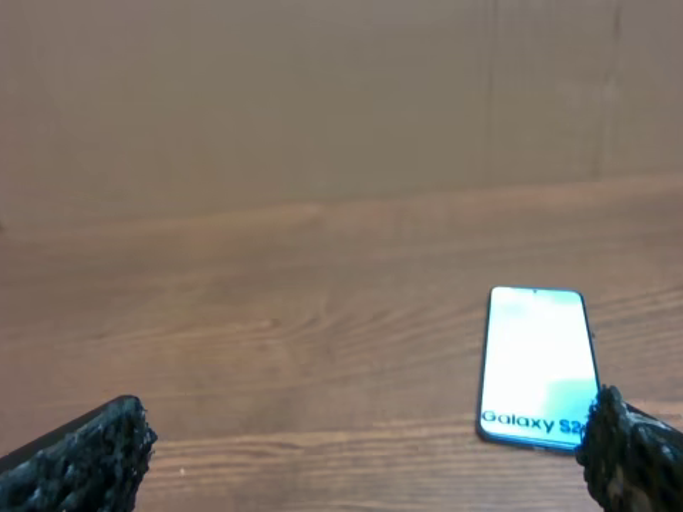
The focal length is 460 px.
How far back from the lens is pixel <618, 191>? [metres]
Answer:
0.558 m.
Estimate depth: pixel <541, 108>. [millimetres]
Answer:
545 mm.
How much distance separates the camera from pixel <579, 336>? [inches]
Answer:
13.1 in.
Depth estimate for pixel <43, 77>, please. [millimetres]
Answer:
529 mm.
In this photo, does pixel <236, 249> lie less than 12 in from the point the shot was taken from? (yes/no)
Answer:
No.
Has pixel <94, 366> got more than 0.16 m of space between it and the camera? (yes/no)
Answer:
Yes.
